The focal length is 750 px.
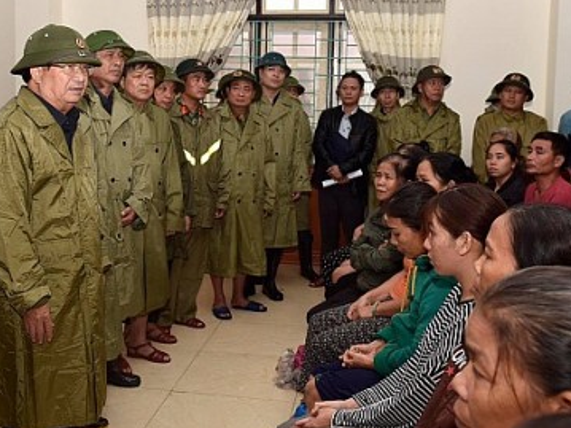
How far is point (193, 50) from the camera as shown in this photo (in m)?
5.69

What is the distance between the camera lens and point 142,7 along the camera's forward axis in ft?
18.9

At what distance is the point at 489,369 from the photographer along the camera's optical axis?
1064mm

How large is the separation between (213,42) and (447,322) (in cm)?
421

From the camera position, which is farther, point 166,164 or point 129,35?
point 129,35

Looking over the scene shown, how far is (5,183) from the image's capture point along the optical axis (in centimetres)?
203

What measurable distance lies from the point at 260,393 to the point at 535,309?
95.0 inches

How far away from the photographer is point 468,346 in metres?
1.10

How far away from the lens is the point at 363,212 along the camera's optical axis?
17.1 ft

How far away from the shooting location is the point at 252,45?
6.01 meters

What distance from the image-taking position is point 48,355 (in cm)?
214

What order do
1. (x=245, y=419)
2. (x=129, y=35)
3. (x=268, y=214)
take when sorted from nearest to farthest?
(x=245, y=419)
(x=268, y=214)
(x=129, y=35)

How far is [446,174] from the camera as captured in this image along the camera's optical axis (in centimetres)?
324

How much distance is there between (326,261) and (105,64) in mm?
1729

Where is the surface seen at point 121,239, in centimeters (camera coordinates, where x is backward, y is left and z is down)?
(-316, 70, 11)

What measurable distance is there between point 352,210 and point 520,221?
137 inches

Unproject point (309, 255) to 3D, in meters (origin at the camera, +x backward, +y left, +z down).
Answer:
(-5.44, -0.17, 0.29)

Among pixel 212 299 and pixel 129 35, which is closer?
pixel 212 299

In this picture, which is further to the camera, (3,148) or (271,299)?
(271,299)

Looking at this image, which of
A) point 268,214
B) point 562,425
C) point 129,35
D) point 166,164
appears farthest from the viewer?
point 129,35

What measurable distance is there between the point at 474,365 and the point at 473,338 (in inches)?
1.5

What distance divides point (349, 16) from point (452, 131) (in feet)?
3.86

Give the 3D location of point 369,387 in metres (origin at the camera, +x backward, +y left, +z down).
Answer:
(-2.31, -0.25, 0.52)
